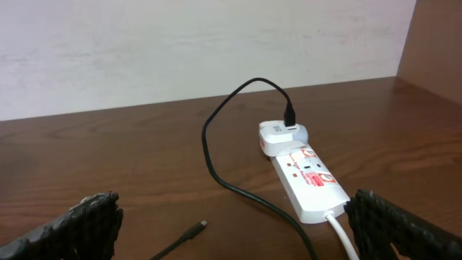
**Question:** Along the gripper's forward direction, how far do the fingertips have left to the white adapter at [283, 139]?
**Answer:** 23.2 centimetres.

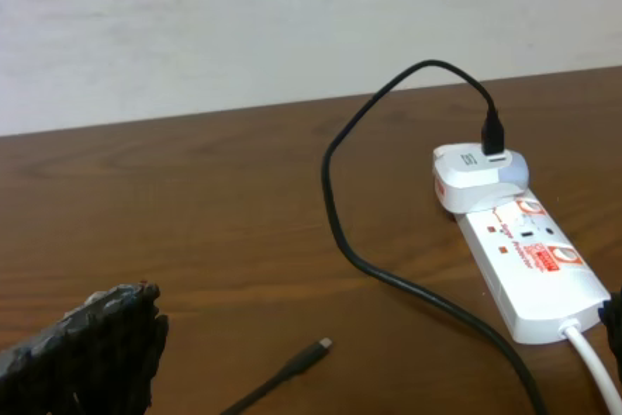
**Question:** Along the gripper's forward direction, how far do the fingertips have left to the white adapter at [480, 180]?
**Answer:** 23.2 centimetres.

